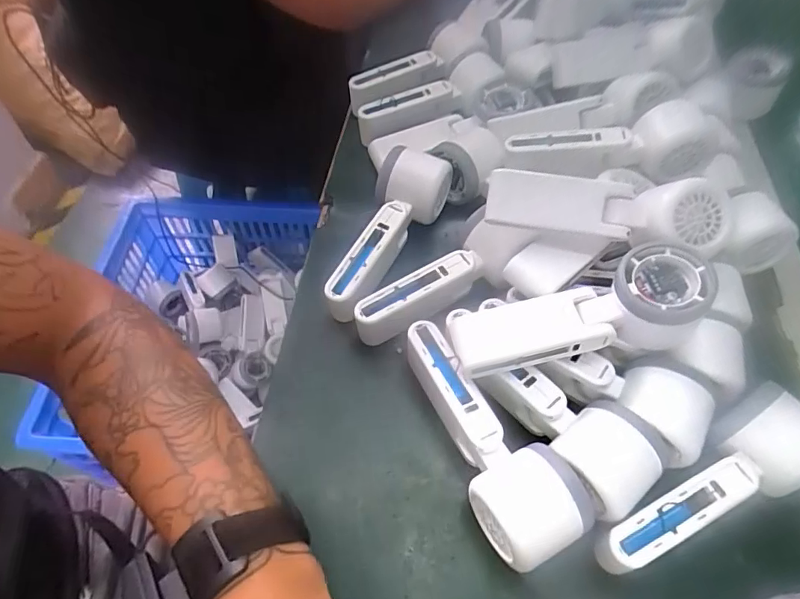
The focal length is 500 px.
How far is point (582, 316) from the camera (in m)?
0.306
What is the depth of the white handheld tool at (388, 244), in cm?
41.6
